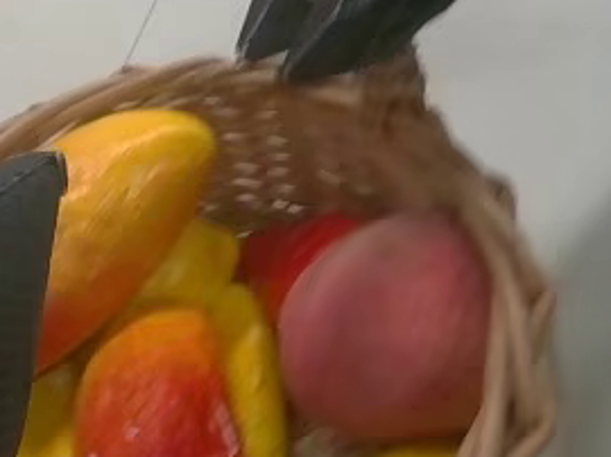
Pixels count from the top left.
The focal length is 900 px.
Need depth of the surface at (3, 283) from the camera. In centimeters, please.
Maybe 8.1 centimeters.
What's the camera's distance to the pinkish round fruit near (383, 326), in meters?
Estimated at 0.231 meters.
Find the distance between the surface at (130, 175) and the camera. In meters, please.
The depth is 0.256 meters.
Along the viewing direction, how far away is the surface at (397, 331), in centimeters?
I'd say 22.9 centimeters.
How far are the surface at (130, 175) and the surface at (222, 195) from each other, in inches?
It comes to 2.6 inches.
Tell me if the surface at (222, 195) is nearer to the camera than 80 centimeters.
yes
